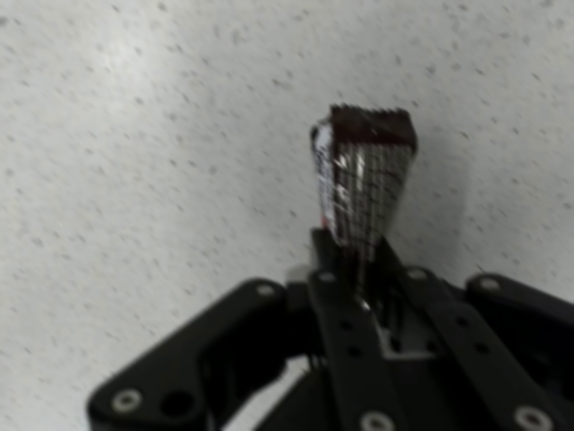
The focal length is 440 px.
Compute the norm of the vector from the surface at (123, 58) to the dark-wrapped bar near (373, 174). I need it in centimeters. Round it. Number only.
10
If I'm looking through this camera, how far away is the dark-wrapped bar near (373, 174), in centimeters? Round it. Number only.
14
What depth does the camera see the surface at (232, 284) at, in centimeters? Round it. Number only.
20
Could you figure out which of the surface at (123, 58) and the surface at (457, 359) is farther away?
surface at (123, 58)
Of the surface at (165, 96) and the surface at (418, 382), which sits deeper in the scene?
surface at (165, 96)
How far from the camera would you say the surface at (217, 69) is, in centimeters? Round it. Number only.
16
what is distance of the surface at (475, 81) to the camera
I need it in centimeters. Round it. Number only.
17
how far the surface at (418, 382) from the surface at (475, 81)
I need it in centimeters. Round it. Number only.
13
